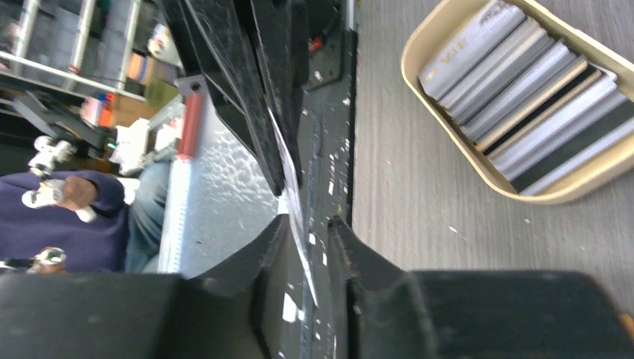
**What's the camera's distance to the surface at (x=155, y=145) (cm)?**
88.7 cm

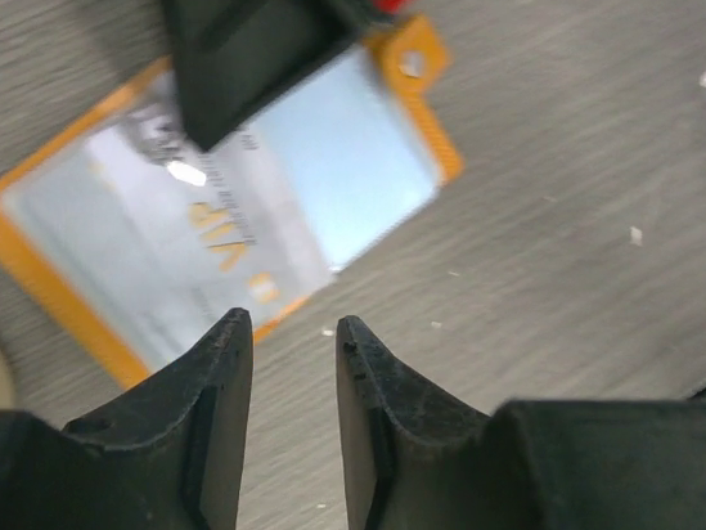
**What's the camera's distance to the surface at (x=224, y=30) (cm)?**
14.6 cm

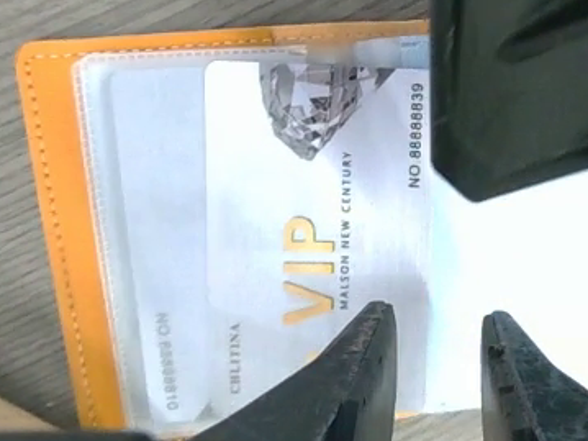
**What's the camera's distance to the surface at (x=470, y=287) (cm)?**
17.5 cm

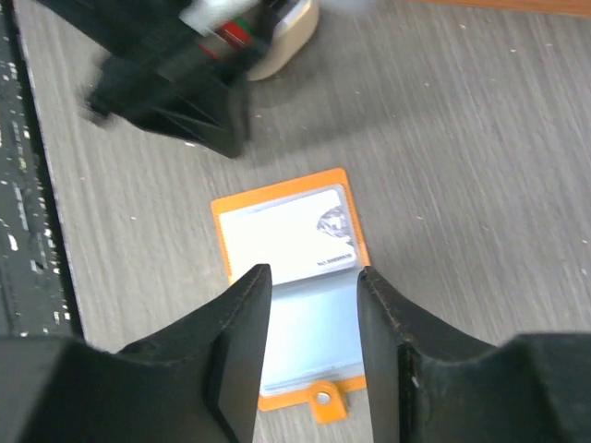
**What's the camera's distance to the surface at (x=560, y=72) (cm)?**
28.8 cm

